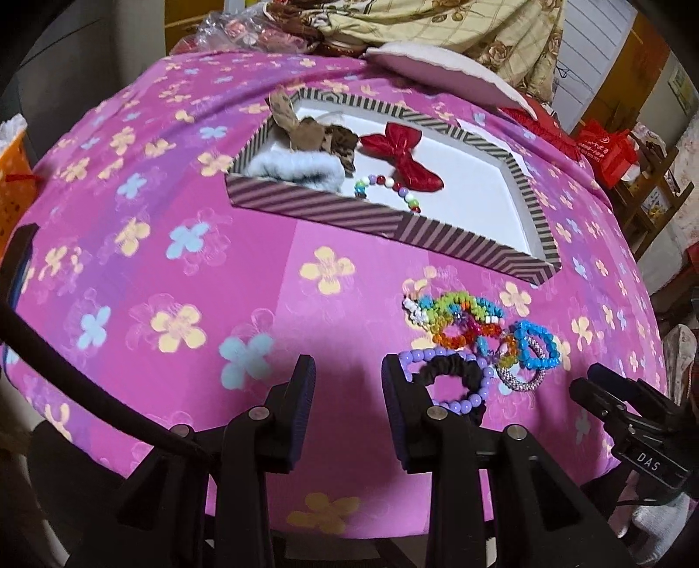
By my estimate, the spot at pixel x=490, y=361 is 19 centimeters from the camera.
The spot at pixel x=251, y=92 is at a depth of 31 centimeters.
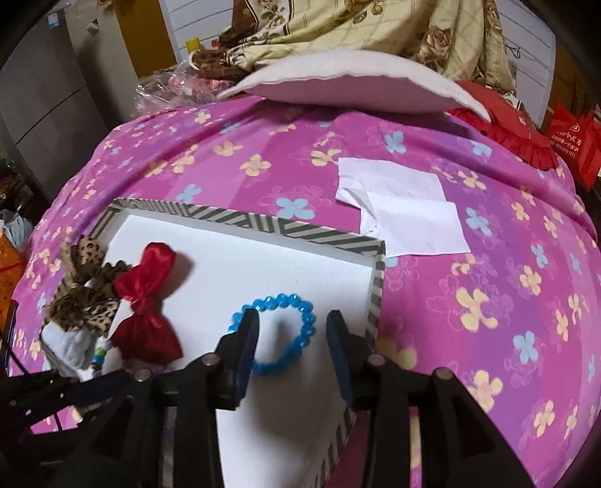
By my estimate, the spot at pixel x=243, y=283 is 19 centimeters from the camera.
The spot at pixel x=447, y=89 is at a depth of 21 centimeters.
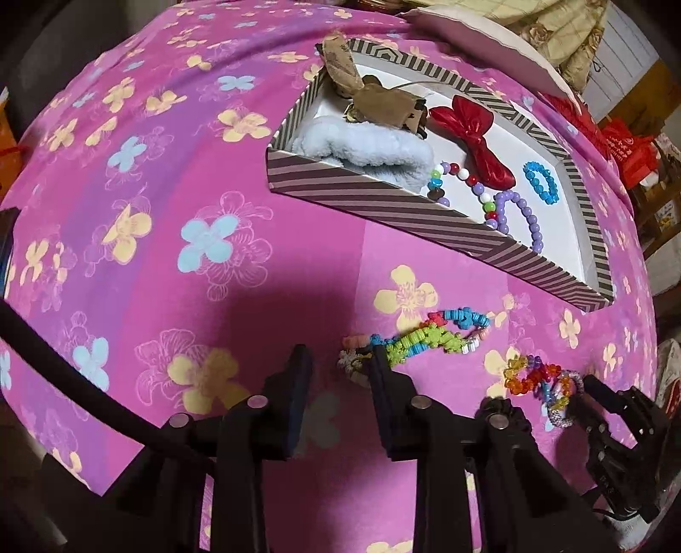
By my estimate, the spot at pixel x=295, y=223 is 15 centimeters from the camera.
The spot at pixel x=499, y=410 is at a depth of 13 centimeters.
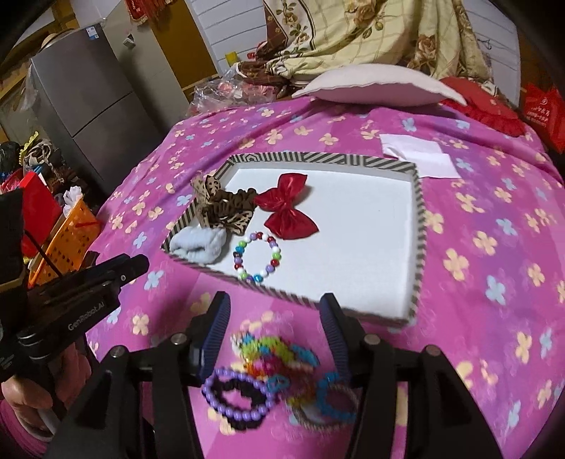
By my estimate, the spot at pixel x=152, y=239 is 38 centimeters from the camera.
The spot at pixel x=389, y=172 is at a depth of 28 centimeters.
